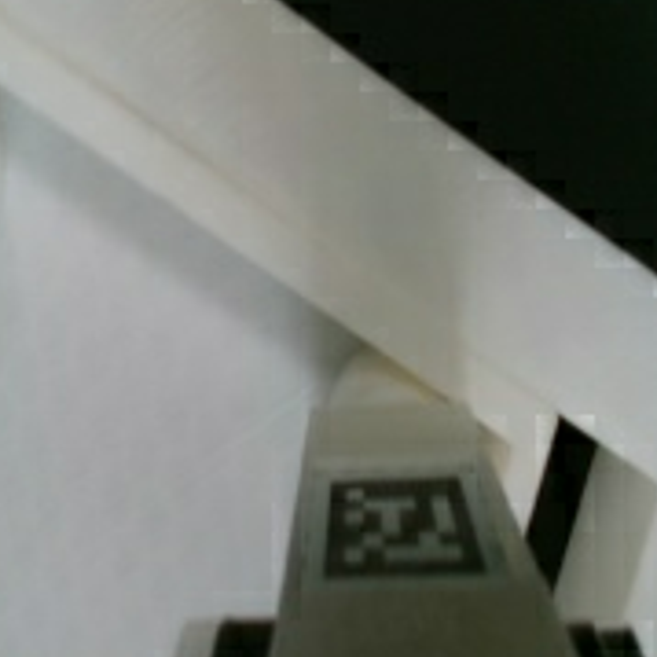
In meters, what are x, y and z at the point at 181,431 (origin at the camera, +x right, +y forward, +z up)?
(-0.036, 0.143, -0.014)

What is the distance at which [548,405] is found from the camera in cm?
10.8

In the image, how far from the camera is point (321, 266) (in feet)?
0.359

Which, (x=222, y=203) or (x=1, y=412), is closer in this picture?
(x=222, y=203)

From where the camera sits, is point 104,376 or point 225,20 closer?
point 225,20

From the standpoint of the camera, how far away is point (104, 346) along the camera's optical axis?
143mm

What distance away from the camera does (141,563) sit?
14.9 centimetres

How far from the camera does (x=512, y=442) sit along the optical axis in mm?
110

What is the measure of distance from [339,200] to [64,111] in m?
0.051

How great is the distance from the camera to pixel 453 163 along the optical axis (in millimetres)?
104

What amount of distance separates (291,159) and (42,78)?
46 millimetres

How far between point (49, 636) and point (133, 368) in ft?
0.157

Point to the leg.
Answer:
[405,534]

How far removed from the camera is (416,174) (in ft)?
0.345

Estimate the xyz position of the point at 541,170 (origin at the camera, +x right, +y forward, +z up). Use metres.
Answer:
(0.048, 0.129, 0.020)

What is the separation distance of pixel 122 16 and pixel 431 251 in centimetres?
6.1

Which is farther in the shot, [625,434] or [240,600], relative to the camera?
[240,600]

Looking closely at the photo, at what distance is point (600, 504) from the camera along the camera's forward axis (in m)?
0.127
